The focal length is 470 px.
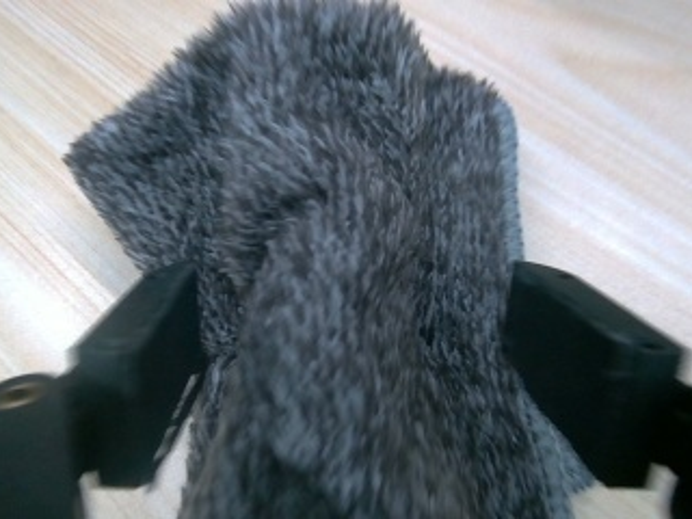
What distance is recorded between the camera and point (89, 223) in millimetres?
155

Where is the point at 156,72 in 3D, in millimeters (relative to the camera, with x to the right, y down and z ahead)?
(-71, -70, 172)

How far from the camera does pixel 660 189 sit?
15.2cm

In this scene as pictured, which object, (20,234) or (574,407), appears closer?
(574,407)

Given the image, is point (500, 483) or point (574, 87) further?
point (574, 87)

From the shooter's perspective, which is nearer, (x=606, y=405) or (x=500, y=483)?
(x=606, y=405)

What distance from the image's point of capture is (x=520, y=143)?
0.157 m

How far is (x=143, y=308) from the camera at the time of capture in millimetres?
76

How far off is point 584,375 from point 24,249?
165 mm

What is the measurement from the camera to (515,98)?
164 millimetres

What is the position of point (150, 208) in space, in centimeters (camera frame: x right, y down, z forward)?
(-5.9, -1.5, 13.6)

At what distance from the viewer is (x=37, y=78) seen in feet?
0.573

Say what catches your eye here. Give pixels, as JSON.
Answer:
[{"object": "cloth", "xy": [321, 139]}]

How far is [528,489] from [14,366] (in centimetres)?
14.6

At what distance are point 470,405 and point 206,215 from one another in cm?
8.7

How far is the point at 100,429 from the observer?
0.063 m

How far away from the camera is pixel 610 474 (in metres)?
0.073
